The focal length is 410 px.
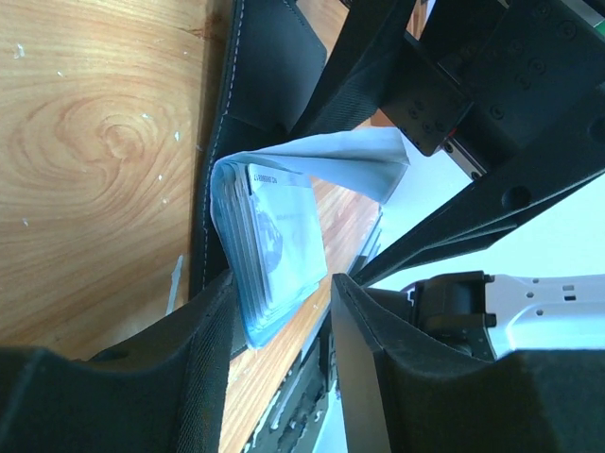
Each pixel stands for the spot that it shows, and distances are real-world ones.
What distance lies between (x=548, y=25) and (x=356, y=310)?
10.9 centimetres

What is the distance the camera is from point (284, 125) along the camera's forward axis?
0.20 meters

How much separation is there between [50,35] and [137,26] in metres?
0.03

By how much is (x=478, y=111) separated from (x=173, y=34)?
0.433 feet

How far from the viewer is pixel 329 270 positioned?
0.37 m

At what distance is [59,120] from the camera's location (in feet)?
0.30

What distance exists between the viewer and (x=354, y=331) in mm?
96

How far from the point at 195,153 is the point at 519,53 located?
0.12 meters

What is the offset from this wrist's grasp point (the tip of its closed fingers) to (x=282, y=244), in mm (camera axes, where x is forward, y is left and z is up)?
(19, 3, 12)

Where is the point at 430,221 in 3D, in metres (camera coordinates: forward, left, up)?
(0.160, -0.050, 0.002)

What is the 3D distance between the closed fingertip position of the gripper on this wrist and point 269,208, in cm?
3.1

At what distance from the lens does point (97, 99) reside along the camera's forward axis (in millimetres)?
102

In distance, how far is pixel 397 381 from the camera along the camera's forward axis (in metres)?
0.05

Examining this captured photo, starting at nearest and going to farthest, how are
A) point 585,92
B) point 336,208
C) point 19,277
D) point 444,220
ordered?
1. point 19,277
2. point 585,92
3. point 444,220
4. point 336,208

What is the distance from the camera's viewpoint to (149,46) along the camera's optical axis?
119mm

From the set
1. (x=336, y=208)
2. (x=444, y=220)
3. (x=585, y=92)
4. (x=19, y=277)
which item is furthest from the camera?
(x=336, y=208)

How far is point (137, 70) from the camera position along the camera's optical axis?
114mm

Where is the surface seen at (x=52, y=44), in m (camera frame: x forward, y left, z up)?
(0.088, 0.056, 0.040)

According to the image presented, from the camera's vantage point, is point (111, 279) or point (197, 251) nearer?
point (111, 279)

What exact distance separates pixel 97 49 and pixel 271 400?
0.22 m

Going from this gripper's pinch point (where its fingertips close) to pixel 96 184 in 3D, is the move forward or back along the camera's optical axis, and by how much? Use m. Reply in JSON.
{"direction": "back", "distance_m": 0.045}

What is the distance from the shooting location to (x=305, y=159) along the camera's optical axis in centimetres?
16.0

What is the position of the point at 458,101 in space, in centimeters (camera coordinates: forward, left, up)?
(17.6, -6.7, 5.3)

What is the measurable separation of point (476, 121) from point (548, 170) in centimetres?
6.6

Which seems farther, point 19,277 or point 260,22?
point 260,22

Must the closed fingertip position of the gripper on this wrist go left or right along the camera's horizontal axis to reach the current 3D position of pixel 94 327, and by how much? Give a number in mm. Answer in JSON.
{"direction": "left", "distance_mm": 51}

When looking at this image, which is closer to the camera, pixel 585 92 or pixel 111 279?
pixel 111 279
